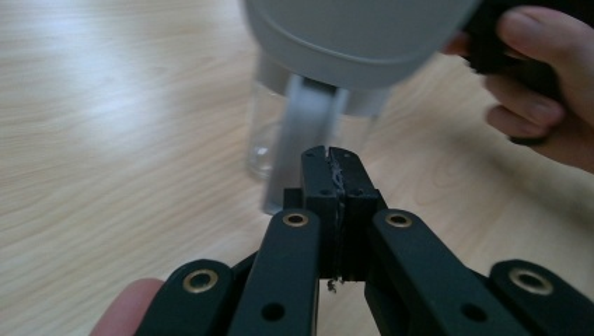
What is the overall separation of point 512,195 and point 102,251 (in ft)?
0.943

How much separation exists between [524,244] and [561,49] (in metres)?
0.128

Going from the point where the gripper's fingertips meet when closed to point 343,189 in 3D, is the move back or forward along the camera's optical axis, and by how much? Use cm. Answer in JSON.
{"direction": "back", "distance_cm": 2.6}

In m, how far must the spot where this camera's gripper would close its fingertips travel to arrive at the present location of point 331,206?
0.032

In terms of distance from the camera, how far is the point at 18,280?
13.3 cm

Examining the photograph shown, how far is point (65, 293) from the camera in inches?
5.24

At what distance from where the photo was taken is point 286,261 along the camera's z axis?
61 millimetres

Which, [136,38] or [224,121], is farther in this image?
[136,38]

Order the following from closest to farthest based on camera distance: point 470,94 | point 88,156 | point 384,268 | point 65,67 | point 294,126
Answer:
point 384,268, point 294,126, point 88,156, point 65,67, point 470,94

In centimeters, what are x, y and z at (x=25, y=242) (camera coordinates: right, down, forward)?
(-12.9, 3.6, 14.4)

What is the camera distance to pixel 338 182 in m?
0.090

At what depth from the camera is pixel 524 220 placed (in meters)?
0.227

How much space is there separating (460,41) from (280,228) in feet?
0.665

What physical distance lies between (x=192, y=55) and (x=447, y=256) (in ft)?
0.951

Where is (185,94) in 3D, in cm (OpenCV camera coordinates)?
(-9.0, -6.0, 24.5)

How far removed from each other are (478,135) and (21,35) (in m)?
0.420

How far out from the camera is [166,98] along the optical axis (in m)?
0.237

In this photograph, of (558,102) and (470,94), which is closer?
(558,102)

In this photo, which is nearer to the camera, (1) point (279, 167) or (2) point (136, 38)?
(1) point (279, 167)

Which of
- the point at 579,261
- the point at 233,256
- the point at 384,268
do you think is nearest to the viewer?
the point at 384,268

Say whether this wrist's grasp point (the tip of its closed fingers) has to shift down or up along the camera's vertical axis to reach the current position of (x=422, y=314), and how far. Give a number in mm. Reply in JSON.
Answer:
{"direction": "down", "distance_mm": 23}

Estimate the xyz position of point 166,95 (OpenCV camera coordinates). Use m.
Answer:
(-0.104, -0.057, 0.239)

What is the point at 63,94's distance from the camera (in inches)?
8.50

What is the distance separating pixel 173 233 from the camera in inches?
6.41

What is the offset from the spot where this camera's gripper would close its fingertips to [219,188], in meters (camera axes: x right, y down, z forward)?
(-0.058, 0.011, 0.078)

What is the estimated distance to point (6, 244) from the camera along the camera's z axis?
142mm

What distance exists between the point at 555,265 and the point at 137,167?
281 mm
